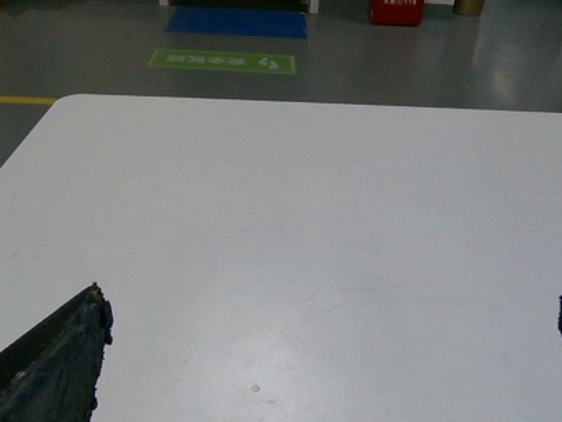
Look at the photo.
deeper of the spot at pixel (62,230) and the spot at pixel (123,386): the spot at pixel (62,230)
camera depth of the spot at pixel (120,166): 56 cm
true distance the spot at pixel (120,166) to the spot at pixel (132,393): 29 cm
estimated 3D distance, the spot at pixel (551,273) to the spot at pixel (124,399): 34 cm
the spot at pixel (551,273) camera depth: 44 cm
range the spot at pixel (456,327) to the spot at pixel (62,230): 32 cm
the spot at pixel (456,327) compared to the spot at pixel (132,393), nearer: the spot at pixel (132,393)
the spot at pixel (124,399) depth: 32 cm
